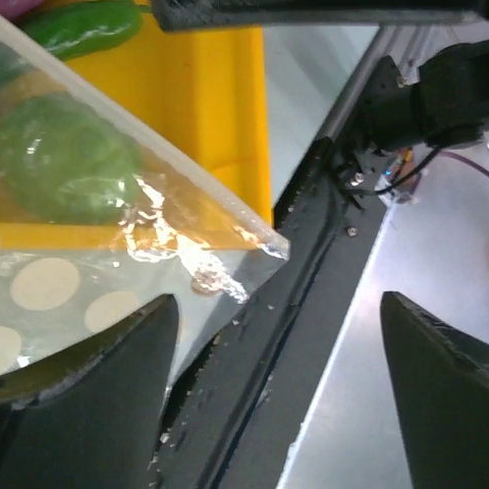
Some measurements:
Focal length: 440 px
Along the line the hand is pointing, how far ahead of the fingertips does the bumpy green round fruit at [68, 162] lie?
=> 79 mm
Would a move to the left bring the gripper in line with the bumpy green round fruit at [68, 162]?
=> Yes
